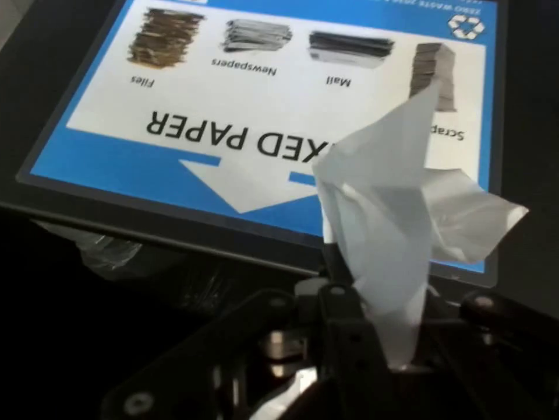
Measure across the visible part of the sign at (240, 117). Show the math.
Real size ≈ 29.5 cm
Endpoints: (61, 117), (491, 117)
Size in pixels = 491 - 61 = 430 px
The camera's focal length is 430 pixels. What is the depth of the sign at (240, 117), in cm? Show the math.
Depth = focal length × real size / size in pixels = 430 × 29.5 / 430 = 29.5 cm
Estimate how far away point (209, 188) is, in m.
0.27
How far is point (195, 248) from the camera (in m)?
0.26
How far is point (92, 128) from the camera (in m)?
0.29
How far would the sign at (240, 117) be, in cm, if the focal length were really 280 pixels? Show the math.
Depth = focal length × real size / size in pixels = 280 × 29.5 / 430 = 19.2 cm
